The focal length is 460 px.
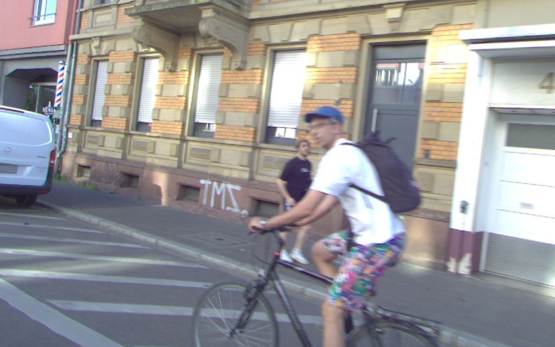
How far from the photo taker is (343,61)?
28.3ft

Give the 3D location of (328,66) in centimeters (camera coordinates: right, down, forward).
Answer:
(101, -199, 888)

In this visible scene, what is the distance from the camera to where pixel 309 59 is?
29.9 feet

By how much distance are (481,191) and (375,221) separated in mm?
5095

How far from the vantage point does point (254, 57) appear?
10208 mm

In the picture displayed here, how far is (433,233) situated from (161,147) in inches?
409

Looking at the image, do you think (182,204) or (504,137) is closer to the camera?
(504,137)

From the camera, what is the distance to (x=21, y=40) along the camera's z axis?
1732 cm

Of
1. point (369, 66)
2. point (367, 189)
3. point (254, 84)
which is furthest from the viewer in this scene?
point (254, 84)

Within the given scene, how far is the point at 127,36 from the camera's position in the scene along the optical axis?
13.3m

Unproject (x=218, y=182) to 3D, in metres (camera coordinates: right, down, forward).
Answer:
(-1.29, 0.20, 10.59)

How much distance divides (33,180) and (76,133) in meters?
5.97

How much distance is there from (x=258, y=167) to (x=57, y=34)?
31.2 ft

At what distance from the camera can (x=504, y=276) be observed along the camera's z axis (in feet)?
23.1

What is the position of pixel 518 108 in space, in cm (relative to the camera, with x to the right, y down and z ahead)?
(356, -93, 648)

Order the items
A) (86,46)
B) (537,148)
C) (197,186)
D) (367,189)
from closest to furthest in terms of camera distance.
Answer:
(367,189)
(537,148)
(197,186)
(86,46)

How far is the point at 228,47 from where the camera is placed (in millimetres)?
10180

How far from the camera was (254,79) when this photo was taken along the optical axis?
10.2 meters

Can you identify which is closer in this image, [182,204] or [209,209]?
[209,209]

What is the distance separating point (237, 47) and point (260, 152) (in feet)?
7.35

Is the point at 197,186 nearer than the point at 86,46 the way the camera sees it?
Yes

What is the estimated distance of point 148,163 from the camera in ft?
40.7

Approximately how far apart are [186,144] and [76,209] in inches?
113
